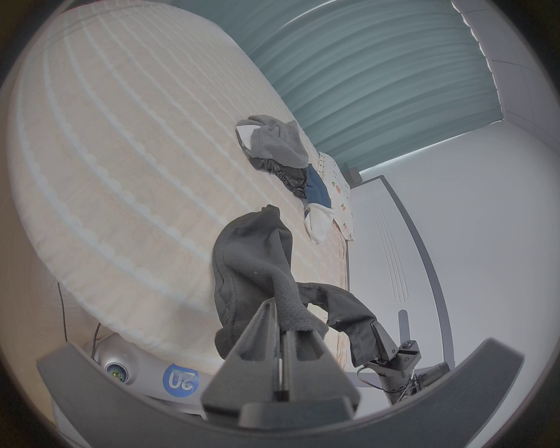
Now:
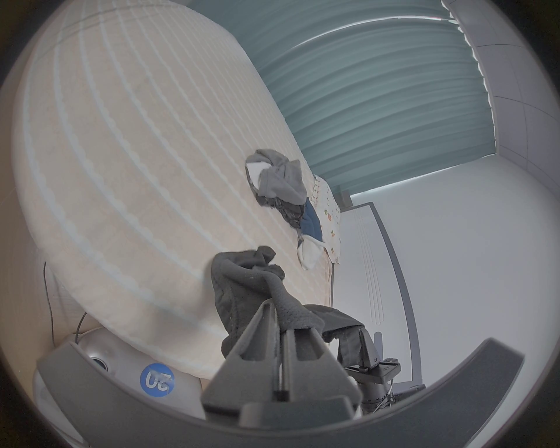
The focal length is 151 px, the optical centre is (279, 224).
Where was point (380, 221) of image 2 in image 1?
[394, 193]
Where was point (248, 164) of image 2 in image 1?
[238, 127]
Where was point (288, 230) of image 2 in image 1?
[292, 199]
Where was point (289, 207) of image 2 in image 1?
[290, 172]
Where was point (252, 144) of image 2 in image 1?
[243, 112]
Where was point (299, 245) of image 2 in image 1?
[306, 215]
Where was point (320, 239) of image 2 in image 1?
[329, 206]
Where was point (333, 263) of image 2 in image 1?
[347, 240]
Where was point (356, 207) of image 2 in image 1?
[367, 182]
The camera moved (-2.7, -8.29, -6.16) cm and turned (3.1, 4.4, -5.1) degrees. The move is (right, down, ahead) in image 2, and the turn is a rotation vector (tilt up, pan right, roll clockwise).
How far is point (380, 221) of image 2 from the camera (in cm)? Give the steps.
Same point in image 1: (394, 193)
Lens distortion: too large to triangulate
Estimated depth ≈ 109.8 cm
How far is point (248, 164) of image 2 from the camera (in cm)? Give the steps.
Same point in image 1: (238, 127)
Lens distortion: too large to triangulate
Estimated depth ≈ 45.1 cm
